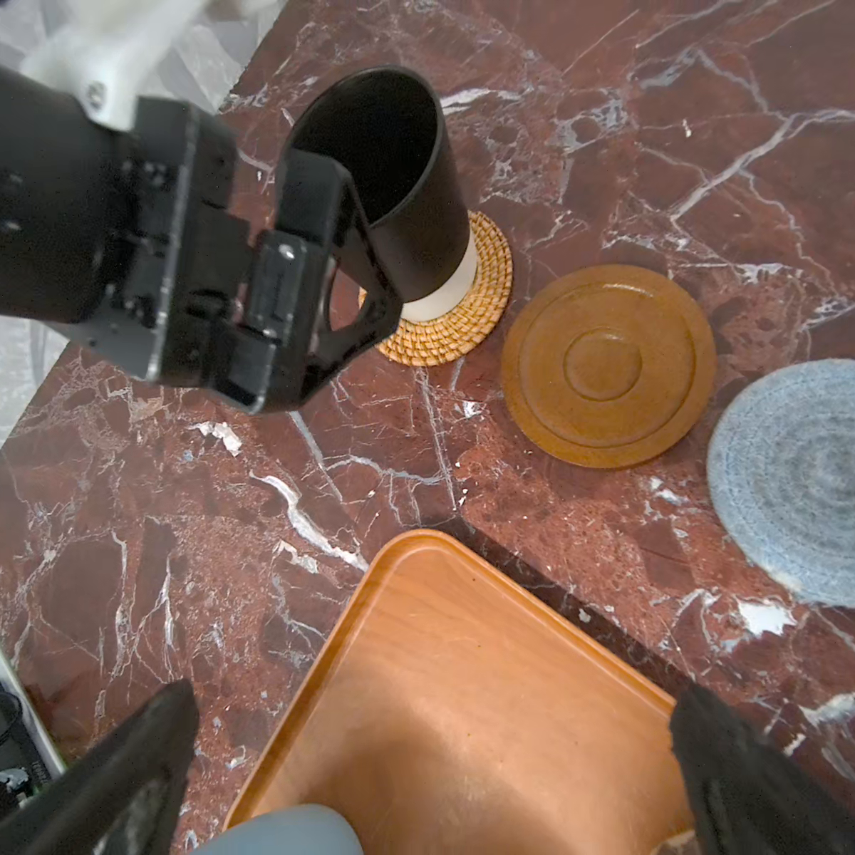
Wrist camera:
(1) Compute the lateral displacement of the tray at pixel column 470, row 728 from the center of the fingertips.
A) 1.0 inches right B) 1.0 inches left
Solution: A)
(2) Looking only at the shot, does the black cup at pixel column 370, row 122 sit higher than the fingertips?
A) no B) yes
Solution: B)
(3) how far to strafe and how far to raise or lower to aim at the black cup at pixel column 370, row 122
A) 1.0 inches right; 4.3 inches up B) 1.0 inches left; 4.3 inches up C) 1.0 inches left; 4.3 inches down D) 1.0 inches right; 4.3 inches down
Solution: B)
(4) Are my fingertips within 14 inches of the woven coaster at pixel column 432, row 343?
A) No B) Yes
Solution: B)
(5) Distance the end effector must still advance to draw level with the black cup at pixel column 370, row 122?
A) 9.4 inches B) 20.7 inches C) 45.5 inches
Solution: A)
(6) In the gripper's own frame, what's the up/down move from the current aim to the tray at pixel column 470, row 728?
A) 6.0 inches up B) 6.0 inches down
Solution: B)
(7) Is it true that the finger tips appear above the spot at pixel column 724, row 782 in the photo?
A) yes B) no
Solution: A)
